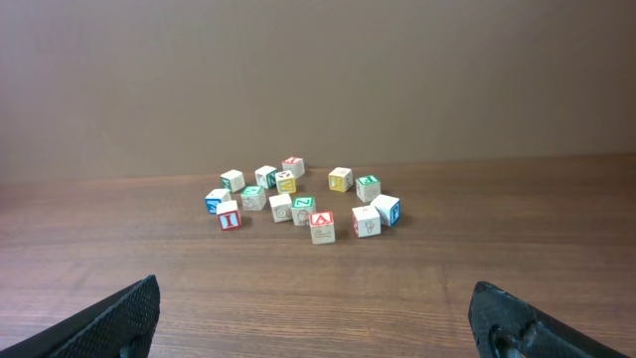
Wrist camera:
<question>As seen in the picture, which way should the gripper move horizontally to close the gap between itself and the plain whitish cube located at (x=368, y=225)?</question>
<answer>right</answer>
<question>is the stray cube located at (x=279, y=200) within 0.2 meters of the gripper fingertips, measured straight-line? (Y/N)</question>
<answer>N</answer>
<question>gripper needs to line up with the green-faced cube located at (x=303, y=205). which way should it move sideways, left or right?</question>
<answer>left</answer>
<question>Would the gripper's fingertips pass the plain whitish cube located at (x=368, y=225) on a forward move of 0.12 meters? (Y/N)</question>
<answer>N</answer>
